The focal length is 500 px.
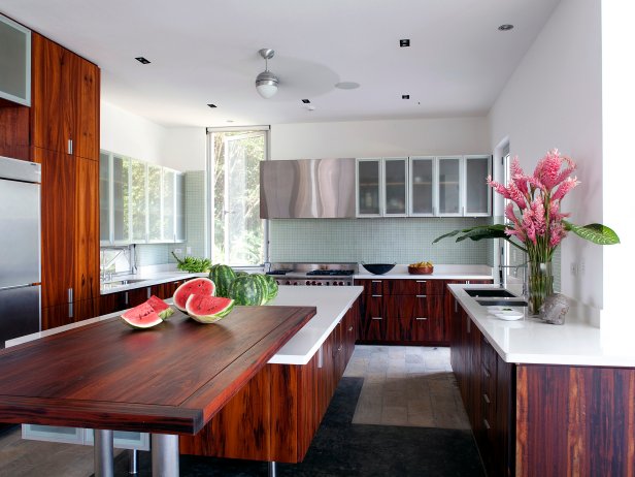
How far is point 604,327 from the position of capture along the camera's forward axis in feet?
7.85

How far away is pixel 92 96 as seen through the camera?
4.27 meters

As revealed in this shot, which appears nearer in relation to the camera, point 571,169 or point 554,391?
point 554,391

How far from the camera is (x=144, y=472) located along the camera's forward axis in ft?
8.84

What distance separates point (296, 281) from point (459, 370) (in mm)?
2708

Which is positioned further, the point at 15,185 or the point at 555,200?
the point at 15,185

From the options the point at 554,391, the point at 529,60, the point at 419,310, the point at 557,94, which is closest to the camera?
the point at 554,391

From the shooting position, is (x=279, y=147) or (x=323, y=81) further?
(x=279, y=147)

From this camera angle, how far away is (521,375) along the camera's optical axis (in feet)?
6.18

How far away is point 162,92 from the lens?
203 inches

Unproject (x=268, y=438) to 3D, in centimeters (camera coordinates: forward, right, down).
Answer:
(207, -20, 83)

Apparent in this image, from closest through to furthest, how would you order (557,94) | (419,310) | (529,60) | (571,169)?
(571,169) → (557,94) → (529,60) → (419,310)

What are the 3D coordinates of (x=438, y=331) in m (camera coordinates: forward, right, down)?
(5.85, 1.42, 1.09)

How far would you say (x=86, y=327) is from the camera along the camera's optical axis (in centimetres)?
187

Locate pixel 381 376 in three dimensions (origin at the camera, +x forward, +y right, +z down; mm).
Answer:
(4656, 600, 1282)

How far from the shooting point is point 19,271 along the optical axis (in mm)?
3424

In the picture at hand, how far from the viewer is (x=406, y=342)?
5918 mm

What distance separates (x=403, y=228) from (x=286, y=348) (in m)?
4.63

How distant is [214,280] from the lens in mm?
2799

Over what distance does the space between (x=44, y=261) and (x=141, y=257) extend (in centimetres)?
246

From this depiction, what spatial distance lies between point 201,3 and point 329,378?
2.48 m

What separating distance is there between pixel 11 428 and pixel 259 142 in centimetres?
451

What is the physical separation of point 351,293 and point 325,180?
2659 mm
